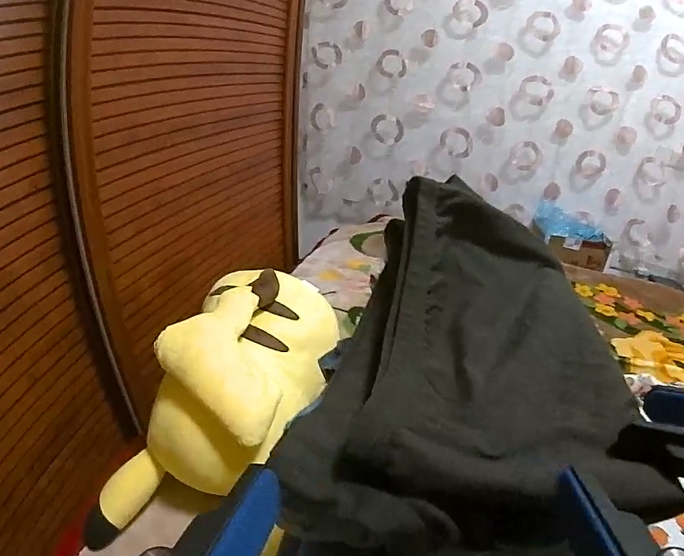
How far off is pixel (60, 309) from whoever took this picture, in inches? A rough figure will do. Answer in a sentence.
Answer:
The camera sees pixel (60, 309) at a depth of 21 in.
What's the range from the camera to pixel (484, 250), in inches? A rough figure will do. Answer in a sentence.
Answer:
From where the picture was taken, pixel (484, 250) is about 10 in away.
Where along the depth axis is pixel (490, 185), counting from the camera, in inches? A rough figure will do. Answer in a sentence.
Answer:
By my estimate, pixel (490, 185) is 74 in from the camera.
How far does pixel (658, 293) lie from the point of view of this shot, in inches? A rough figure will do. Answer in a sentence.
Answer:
The depth of pixel (658, 293) is 46 in.
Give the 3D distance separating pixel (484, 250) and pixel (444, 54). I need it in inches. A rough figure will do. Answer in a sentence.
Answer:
The distance from pixel (484, 250) to pixel (444, 54) is 70 in.
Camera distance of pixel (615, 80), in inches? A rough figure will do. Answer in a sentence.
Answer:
By my estimate, pixel (615, 80) is 59 in from the camera.
